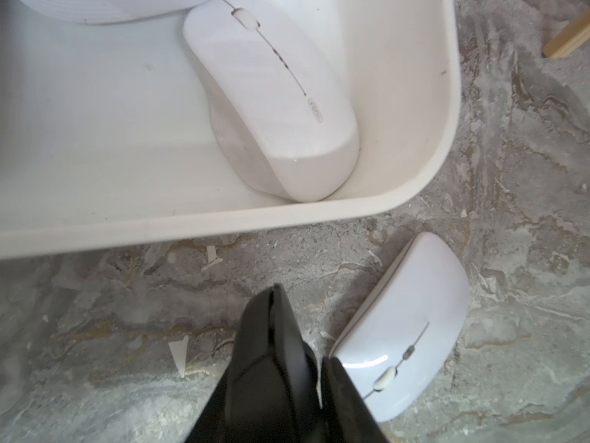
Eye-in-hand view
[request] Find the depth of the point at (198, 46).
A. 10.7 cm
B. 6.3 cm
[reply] A
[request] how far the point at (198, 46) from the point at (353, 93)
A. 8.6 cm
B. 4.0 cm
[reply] A
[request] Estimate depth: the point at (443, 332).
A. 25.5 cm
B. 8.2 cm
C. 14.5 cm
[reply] C
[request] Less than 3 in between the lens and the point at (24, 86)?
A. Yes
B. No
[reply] B
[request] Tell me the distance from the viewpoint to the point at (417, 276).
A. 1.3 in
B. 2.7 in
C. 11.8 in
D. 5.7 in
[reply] D
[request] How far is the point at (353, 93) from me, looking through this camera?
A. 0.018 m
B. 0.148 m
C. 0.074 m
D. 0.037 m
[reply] B
